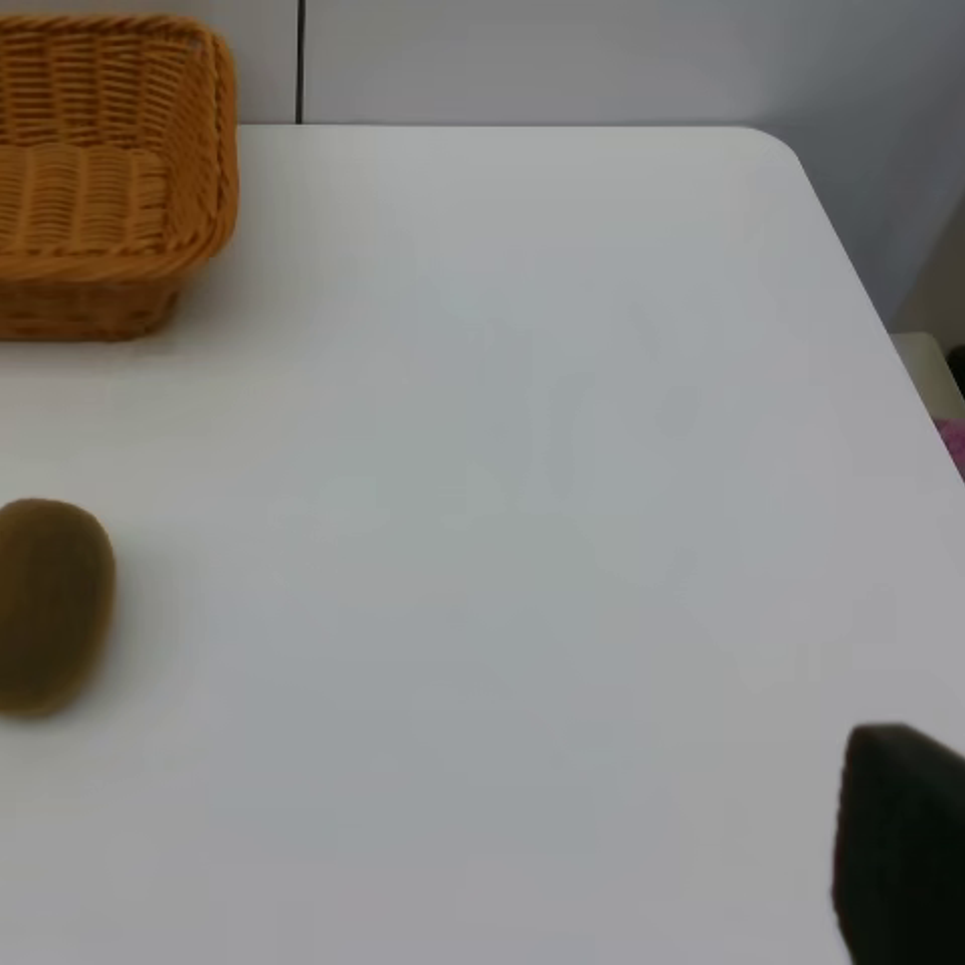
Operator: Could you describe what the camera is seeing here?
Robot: A mostly empty white table with rounded corners fills the view, with a woven wicker basket at the upper left and a brown, oval, kiwi-like object at the left edge. A dark shape, probably part of the gripper, pokes in at the lower right, and pale panels stand behind the table.
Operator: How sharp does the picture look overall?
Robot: It is a little soft, with the dark shape in the lower right corner looking blurry.
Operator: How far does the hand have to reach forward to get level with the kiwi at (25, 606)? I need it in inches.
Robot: 10.6 inches
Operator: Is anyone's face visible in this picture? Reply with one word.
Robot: No
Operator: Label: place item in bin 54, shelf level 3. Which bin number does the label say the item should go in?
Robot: Bin 54
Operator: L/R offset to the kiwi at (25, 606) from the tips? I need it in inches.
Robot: 4.3 inches to the left
